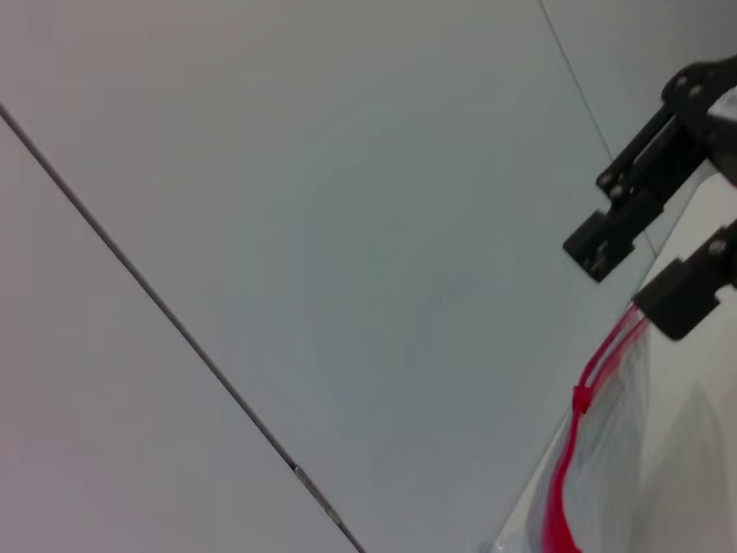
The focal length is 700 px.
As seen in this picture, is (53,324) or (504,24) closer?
(53,324)

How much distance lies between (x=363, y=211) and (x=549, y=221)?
0.615 ft

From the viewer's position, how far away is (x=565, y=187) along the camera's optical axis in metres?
0.563

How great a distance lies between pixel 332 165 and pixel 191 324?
12.8cm

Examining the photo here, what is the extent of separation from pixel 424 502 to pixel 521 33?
0.346 m

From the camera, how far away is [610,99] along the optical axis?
0.598m

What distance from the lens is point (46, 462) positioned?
312 millimetres

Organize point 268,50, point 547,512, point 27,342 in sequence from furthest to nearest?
1. point 547,512
2. point 268,50
3. point 27,342

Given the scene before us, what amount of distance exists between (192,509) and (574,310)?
1.123ft

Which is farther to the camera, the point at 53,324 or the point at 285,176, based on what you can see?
the point at 285,176

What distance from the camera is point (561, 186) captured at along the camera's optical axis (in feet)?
1.835

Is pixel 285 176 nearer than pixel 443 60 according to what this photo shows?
Yes

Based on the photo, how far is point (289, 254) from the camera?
39.6cm

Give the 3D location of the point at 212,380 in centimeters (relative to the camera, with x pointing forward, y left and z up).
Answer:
(36.3, 7.7, -5.2)

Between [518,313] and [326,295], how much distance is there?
0.176 m

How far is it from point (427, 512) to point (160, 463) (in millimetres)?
190

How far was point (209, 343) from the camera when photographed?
1.193ft

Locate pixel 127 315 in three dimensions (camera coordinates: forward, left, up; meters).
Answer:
(0.337, 0.112, -0.017)

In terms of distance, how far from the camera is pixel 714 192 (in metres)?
0.668

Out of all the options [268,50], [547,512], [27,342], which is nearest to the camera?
[27,342]

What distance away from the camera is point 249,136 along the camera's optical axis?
381 mm

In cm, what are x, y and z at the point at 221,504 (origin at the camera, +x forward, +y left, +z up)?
(36.4, 7.2, -11.6)

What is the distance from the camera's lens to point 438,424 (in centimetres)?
46.6
